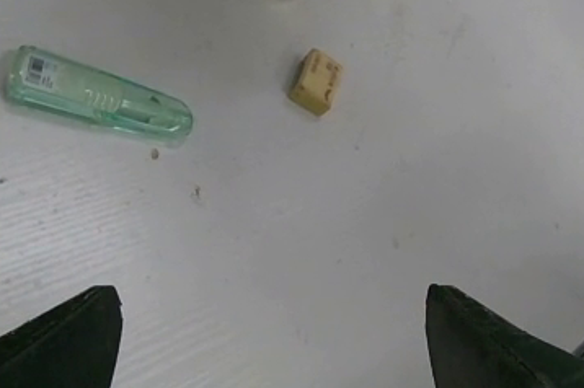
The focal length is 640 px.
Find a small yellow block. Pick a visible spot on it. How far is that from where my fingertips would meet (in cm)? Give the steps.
Where the fingertips would meet: pixel (268, 298), depth ≈ 14.9 cm
Small yellow block: pixel (318, 80), depth ≈ 36.0 cm
Forward = object depth - fingertip depth = 36.0 - 14.9 = 21.1 cm
Right of the fingertips ≈ 2.0 cm
Down from the fingertips ≈ -10.0 cm
Total distance = √(forward² + right² + down²) = √(21.1² + 2.0² + (-10.0)²) = 23.4 cm
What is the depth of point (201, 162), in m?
0.318
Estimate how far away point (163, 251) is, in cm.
29.2
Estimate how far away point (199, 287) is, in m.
0.295
